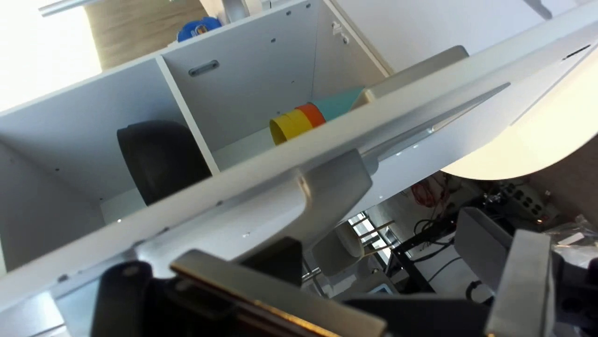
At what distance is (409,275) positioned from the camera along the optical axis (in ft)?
6.470

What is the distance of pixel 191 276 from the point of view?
9.4cm

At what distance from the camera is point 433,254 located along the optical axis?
2.008 m

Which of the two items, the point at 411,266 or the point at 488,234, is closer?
the point at 488,234

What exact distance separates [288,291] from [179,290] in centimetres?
2.9

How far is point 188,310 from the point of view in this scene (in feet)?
0.273

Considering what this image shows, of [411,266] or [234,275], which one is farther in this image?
[411,266]

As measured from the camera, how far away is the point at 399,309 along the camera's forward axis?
0.291 ft

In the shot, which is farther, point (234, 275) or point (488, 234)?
point (488, 234)

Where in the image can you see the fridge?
(252, 80)

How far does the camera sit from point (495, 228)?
137mm

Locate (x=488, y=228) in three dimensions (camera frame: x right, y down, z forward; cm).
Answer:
(7.6, 2.3, 13.8)

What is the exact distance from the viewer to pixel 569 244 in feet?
5.936

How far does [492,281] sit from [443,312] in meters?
0.059

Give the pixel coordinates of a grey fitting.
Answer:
(334, 192)

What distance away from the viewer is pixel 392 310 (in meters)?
0.076

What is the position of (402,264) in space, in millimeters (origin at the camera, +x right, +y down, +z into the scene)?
(602, 547, 2012)

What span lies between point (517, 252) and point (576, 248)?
7.201 ft

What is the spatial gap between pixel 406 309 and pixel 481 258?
7.0 centimetres
